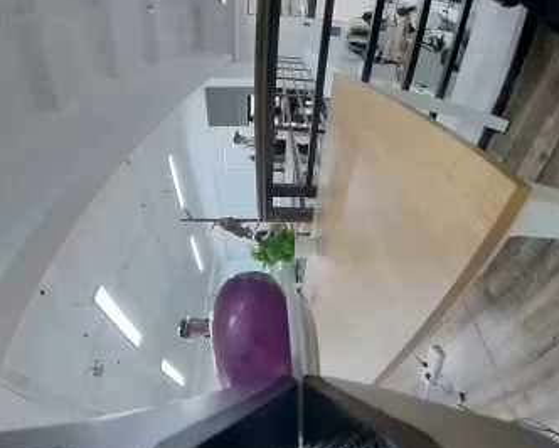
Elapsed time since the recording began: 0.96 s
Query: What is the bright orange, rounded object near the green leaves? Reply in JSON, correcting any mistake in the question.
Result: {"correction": "The rounded object near the green leaves is purple, not orange.", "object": "a smooth, rounded purple object that looks like an eggplant"}
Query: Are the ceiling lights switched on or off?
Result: The ceiling lights are switched on.
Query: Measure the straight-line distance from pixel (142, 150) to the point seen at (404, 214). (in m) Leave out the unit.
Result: 5.86
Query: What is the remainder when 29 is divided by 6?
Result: The remainder is 5.
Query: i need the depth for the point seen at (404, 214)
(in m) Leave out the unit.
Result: 0.36
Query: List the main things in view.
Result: Wooden tabletop, purple rounded object, green leaves, black metal bars, ceiling lights, people, wood-look floor
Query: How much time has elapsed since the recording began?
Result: 0.96 s
